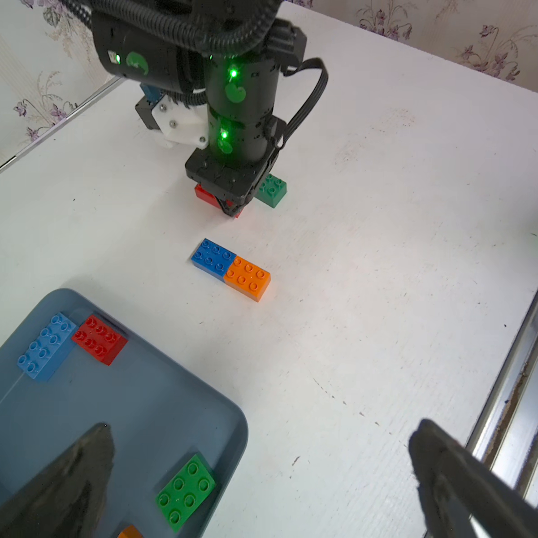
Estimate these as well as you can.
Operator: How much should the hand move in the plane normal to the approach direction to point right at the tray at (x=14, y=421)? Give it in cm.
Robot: Left: 27.0 cm, down: 20.0 cm
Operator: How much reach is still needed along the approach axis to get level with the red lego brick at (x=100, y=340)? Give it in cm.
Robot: Around 20.3 cm
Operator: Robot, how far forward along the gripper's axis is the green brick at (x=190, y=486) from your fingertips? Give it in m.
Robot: Around 0.096 m
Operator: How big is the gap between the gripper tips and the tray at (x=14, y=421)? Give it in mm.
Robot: Around 371 mm
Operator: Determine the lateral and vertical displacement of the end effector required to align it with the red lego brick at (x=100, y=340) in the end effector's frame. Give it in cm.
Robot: Left: 18.3 cm, down: 13.5 cm
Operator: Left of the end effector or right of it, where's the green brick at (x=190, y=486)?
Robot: Left
